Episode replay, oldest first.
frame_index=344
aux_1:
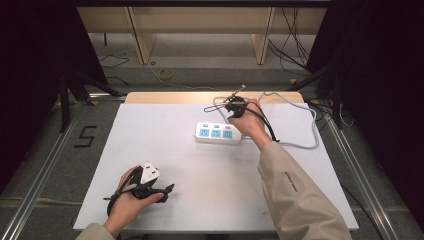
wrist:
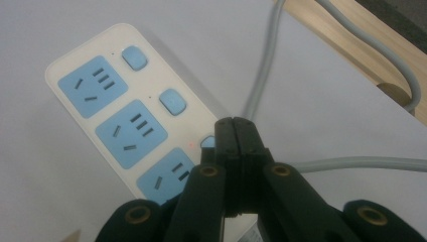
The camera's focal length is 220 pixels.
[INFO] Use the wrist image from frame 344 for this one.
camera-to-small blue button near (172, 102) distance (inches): 5.8
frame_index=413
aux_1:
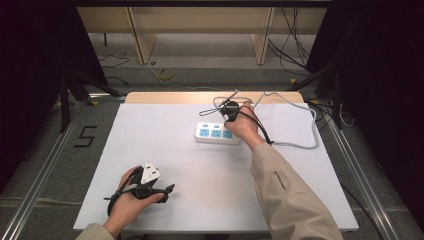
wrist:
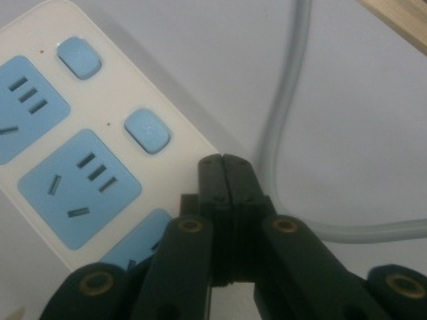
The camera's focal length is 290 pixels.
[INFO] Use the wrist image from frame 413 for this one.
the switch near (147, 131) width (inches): 0.5
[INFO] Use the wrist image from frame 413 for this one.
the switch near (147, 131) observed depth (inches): 4.5
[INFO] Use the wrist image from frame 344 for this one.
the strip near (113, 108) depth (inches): 5.6
